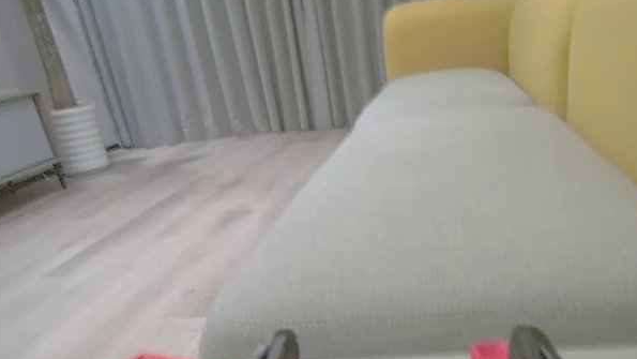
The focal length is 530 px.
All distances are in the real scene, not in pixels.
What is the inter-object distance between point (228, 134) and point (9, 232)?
1783 millimetres

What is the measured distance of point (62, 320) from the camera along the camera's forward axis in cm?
139.8

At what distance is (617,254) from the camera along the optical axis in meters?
0.490

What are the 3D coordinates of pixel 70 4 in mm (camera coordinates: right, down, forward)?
(-1526, -1049, 3832)

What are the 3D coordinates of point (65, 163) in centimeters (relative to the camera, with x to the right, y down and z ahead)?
(-138.7, -6.5, 323.0)

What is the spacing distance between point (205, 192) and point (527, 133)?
174.5 centimetres

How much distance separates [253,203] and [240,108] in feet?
5.731

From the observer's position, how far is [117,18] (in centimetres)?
385.0

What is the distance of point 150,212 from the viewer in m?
2.307

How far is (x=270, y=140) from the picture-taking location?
11.434 feet

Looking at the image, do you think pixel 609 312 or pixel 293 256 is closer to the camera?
pixel 609 312

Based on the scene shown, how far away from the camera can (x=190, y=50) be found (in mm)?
3807

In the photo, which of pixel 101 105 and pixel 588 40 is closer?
pixel 588 40

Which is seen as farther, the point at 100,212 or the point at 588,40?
the point at 100,212

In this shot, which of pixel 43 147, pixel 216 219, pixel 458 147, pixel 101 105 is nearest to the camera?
pixel 458 147

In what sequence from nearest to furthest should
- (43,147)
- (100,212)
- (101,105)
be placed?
(100,212) → (43,147) → (101,105)

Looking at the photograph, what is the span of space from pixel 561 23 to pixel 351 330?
1.234m

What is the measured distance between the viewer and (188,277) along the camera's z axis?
61.00 inches

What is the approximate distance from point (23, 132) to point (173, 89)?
4.100ft

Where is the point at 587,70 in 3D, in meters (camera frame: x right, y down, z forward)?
(0.592, -0.244, 1.174)

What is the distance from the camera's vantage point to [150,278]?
1.582m

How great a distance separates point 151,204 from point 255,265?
1904 millimetres

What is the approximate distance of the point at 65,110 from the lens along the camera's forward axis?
10.491 ft
